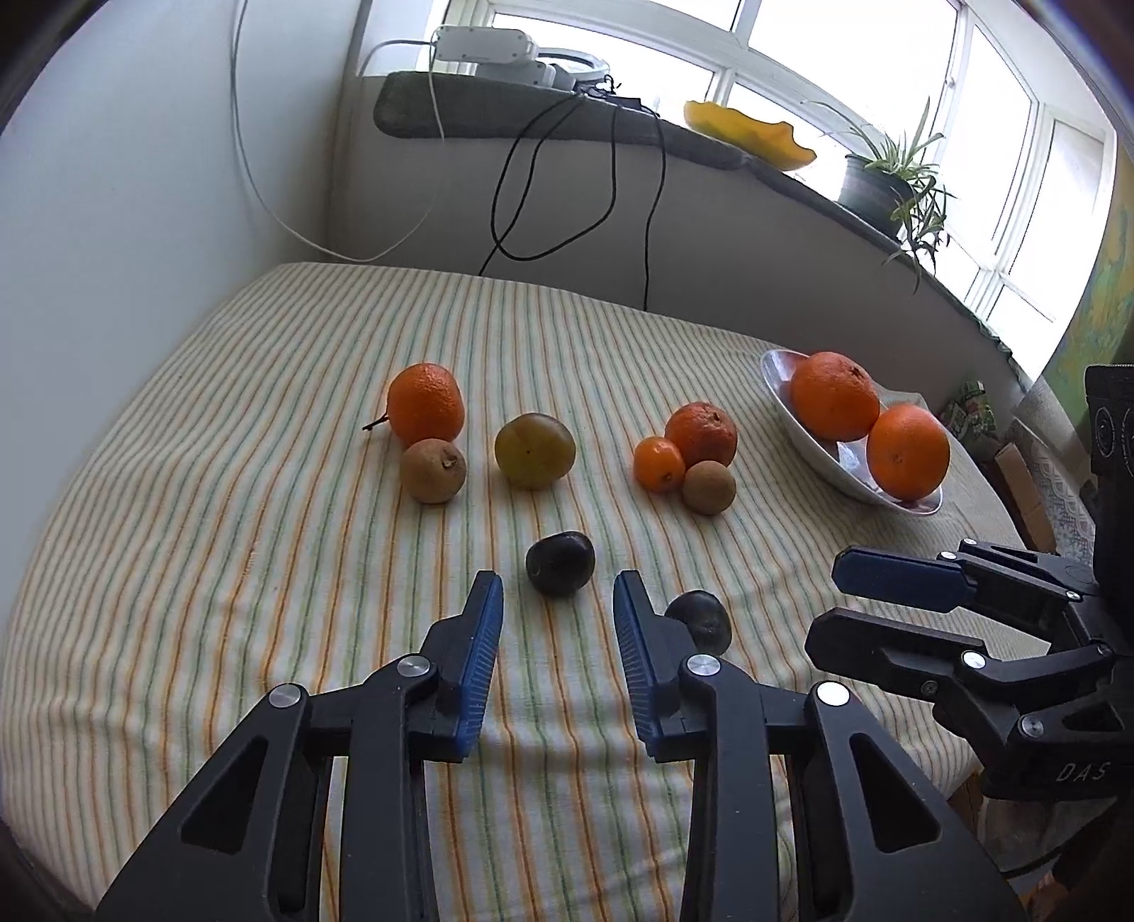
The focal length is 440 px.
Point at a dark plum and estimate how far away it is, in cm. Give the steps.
Position in the image: (559, 563)
Edge pixels: (529, 578), (595, 552)
Apparent size = sqrt((595 - 529)**2 + (578 - 552)**2) = 71 px
Physical size ~ 2.4 cm
Depth = focal length * physical size / apparent size = 440 * 2.4 / 71 = 14.9 cm
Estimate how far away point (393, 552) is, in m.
0.147
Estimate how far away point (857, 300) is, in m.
0.520
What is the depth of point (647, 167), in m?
0.395
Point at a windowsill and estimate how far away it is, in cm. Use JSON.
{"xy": [638, 135], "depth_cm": 36.7}
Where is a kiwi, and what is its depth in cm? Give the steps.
Position in the image: (709, 486)
Edge pixels: (702, 515), (716, 462)
Apparent size = sqrt((716 - 702)**2 + (515 - 462)**2) = 55 px
Physical size ~ 2.6 cm
Depth = focal length * physical size / apparent size = 440 * 2.6 / 55 = 20.8 cm
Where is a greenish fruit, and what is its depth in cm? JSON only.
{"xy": [534, 450], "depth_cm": 17.8}
